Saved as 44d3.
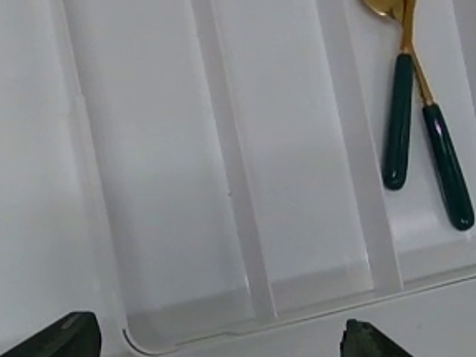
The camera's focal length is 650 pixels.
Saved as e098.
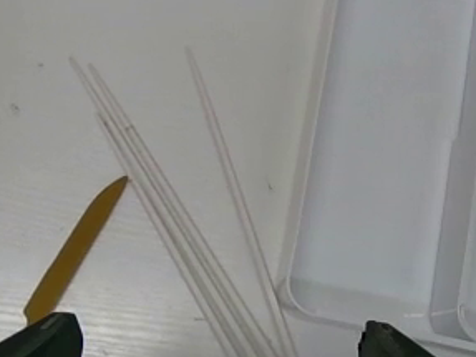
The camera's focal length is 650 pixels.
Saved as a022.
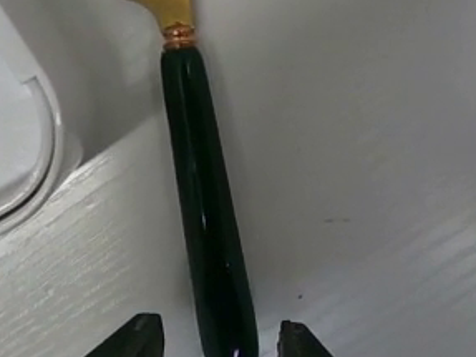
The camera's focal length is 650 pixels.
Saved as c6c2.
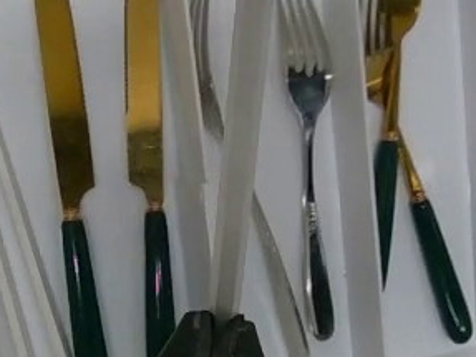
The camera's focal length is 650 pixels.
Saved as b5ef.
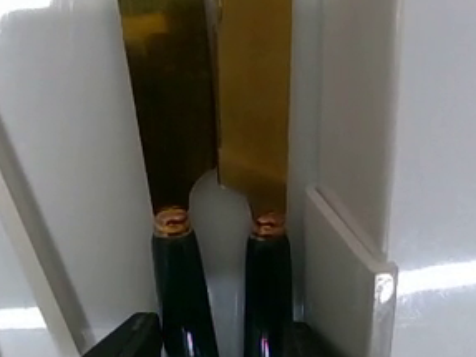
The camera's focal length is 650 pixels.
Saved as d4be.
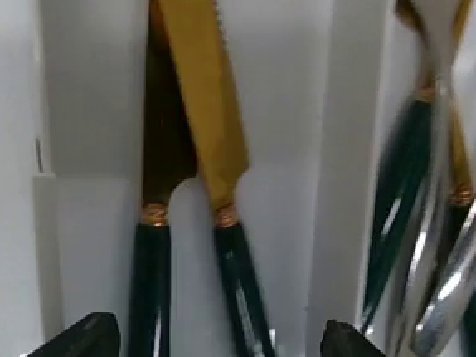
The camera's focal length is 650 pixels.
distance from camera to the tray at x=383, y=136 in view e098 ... 0.438 m
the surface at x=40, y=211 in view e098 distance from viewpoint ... 0.407 m
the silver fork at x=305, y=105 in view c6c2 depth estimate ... 0.312 m
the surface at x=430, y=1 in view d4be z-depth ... 0.186 m
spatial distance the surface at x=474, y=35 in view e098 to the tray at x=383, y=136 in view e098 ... 0.100 m
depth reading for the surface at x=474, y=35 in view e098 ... 0.461 m
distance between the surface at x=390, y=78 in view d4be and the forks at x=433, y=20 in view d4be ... 0.019 m
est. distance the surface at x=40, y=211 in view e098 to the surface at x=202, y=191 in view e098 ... 0.102 m
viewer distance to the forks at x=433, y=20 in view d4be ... 0.188 m
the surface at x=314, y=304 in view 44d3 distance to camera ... 0.386 m
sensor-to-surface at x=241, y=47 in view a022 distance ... 0.152 m
